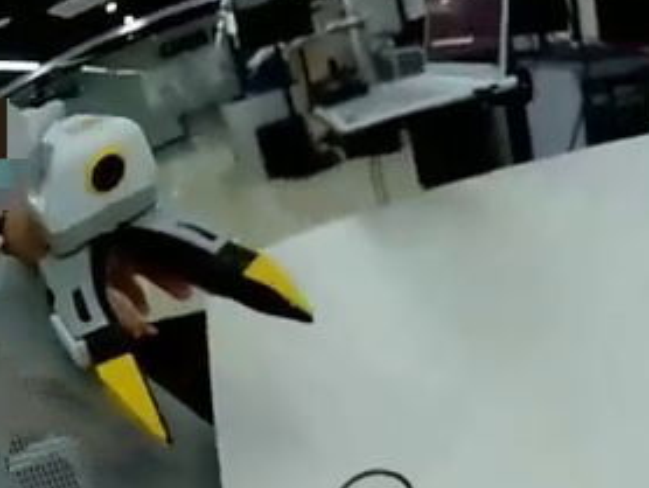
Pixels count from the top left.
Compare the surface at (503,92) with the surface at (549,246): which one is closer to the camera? surface at (549,246)
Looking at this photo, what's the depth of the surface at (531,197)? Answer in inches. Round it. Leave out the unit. 21
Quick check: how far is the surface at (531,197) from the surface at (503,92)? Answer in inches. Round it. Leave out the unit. 8
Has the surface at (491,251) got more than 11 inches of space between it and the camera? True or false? True
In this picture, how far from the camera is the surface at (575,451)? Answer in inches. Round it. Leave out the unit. 9
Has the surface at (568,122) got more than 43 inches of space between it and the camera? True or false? True
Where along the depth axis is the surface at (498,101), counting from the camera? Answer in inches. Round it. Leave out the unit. 26
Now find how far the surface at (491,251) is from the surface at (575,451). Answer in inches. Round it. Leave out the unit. 10
